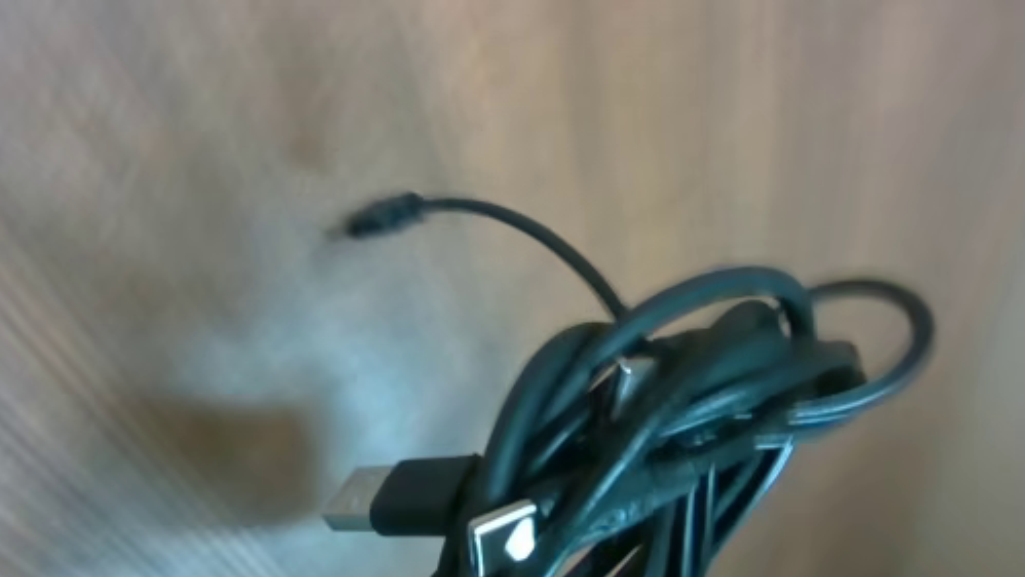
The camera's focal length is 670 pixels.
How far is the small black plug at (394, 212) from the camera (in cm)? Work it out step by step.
Real span ≈ 2.8 cm
Edge pixels: (343, 230), (423, 203)
Span in pixels = √((423 − 343)² + (230 − 203)²) = 84 px
Distance = focal length × real span / span in pixels = 670 × 2.8 / 84 = 22.3 cm
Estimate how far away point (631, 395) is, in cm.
9.5
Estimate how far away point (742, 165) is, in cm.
29.4
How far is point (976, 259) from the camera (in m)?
0.462
